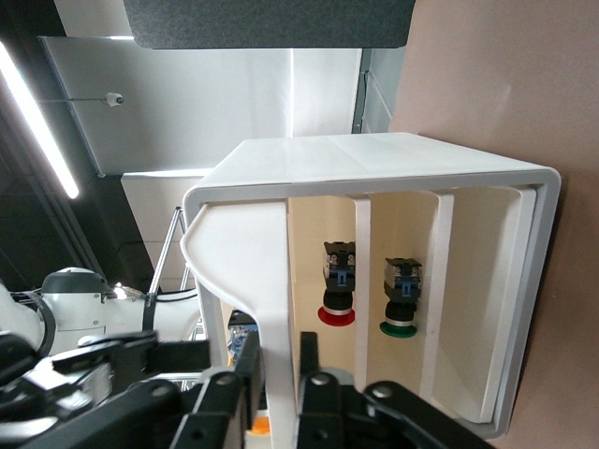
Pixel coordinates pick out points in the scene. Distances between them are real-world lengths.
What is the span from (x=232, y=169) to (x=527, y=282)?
0.277 m

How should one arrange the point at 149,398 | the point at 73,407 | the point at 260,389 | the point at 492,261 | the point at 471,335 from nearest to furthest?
the point at 149,398, the point at 260,389, the point at 73,407, the point at 492,261, the point at 471,335

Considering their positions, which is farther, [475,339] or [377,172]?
[475,339]

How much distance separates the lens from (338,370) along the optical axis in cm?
22.0

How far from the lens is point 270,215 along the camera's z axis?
0.820ft

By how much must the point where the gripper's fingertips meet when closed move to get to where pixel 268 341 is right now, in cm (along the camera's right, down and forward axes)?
(-0.3, -1.7, -2.0)

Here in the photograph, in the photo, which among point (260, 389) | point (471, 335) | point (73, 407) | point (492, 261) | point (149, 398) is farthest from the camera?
point (471, 335)

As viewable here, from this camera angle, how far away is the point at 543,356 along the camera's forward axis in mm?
314

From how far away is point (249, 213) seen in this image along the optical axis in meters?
0.256

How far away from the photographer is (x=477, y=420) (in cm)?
37.1

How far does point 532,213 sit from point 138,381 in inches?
15.41

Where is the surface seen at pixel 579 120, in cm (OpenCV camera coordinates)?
(20.8, -8.1, 26.9)

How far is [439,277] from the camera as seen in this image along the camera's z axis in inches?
12.34

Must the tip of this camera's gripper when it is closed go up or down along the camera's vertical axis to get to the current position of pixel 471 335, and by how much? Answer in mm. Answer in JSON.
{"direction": "down", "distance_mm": 49}

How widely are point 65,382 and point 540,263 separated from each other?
1.329 feet

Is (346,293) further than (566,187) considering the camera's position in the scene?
Yes

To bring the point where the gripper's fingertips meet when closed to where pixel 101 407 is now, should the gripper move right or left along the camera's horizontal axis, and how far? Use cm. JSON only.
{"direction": "left", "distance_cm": 4.7}

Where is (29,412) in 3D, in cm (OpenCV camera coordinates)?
(-21.0, 14.1, 27.7)

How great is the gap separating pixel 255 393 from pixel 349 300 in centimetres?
22.4

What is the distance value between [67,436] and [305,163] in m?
0.282

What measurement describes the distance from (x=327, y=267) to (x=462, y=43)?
0.327 m

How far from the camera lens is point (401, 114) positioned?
674 millimetres

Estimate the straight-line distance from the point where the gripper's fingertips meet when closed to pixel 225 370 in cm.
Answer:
4.6

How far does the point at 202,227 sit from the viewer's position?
23.1 centimetres

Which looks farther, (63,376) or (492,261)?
(492,261)

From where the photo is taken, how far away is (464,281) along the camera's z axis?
0.354m

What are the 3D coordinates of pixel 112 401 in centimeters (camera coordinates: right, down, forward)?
(-5.5, 5.1, 10.5)
